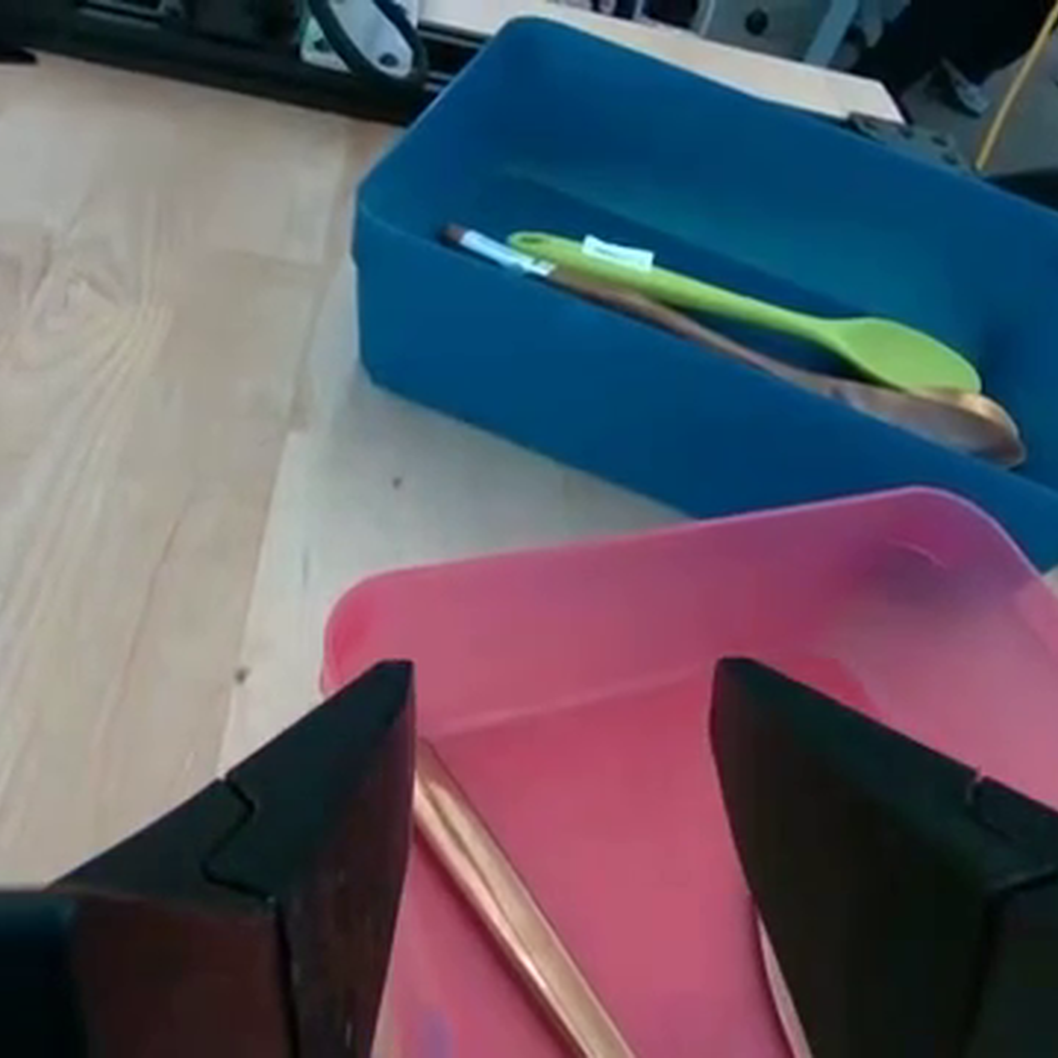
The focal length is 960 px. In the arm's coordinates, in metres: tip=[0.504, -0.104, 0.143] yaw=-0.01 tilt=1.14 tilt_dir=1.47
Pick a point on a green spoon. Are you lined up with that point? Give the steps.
Green spoon: pixel (906, 362)
Going straight down, the gripper lands at: (386, 1048)
Gap right in the image ≈ 0.188 m
Gap up in the image ≈ 0.254 m
Image right, in the arm's axes = (cos(yaw), sin(yaw)) = (cos(-0.01), sin(-0.01)) = (1.000, -0.010)
Image up, in the arm's axes = (-sin(yaw), cos(yaw)) = (0.010, 1.000)
Move = gap right × image right + gap up × image up = 0.188 × (1.000, -0.010) + 0.254 × (0.010, 1.000) = (0.191, 0.252) m
New position = tip + move = (0.504, -0.104) + (0.191, 0.252) = (0.695, 0.148) m
Length of the move = √(0.191² + 0.252²) = 0.316 m
Lined up (within 0.02 m)? 0.316 ≥ 0.02, so no
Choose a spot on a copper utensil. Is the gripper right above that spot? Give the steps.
Copper utensil: pixel (454, 833)
Going straight down, the gripper lands at: (386, 1048)
Gap right in the image ≈ 0.013 m
Gap up in the image ≈ 0.047 m
Image right, in the arm's axes = (cos(yaw), sin(yaw)) = (cos(-0.01), sin(-0.01)) = (1.000, -0.010)
Image up, in the arm's axes = (-sin(yaw), cos(yaw)) = (0.010, 1.000)
Move = gap right × image right + gap up × image up = 0.013 × (1.000, -0.010) + 0.047 × (0.010, 1.000) = (0.013, 0.047) m
New position = tip + move = (0.504, -0.104) + (0.013, 0.047) = (0.517, -0.057) m
Length of the move = √(0.013² + 0.047²) = 0.049 m
Lined up (within 0.02 m)? 0.049 ≥ 0.02, so no
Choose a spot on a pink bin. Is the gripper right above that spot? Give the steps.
Pink bin: pixel (880, 592)
Going straight down, the gripper lands at: (386, 1048)
Gap right in the image ≈ 0.130 m
Gap up in the image ≈ 0.117 m
Image right, in the arm's axes = (cos(yaw), sin(yaw)) = (cos(-0.01), sin(-0.01)) = (1.000, -0.010)
Image up, in the arm's axes = (-sin(yaw), cos(yaw)) = (0.010, 1.000)
Move = gap right × image right + gap up × image up = 0.130 × (1.000, -0.010) + 0.117 × (0.010, 1.000) = (0.131, 0.116) m
New position = tip + move = (0.504, -0.104) + (0.131, 0.116) = (0.635, 0.012) m
Length of the move = √(0.131² + 0.116²) = 0.175 m
Lined up (within 0.02 m)? 0.175 ≥ 0.02, so no
